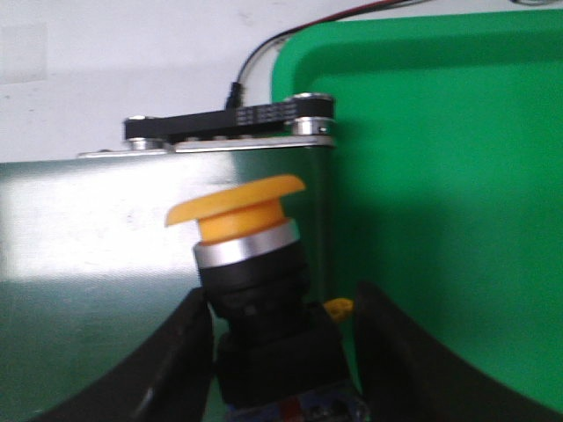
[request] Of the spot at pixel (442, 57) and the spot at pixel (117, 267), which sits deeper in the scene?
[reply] the spot at pixel (442, 57)
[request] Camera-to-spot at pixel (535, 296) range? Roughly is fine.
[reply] 28cm
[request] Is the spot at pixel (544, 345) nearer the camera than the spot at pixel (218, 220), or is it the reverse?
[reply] the spot at pixel (218, 220)
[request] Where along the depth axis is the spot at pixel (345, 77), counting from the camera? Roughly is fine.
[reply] 29cm
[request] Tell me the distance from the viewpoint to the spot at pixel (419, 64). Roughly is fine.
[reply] 29cm
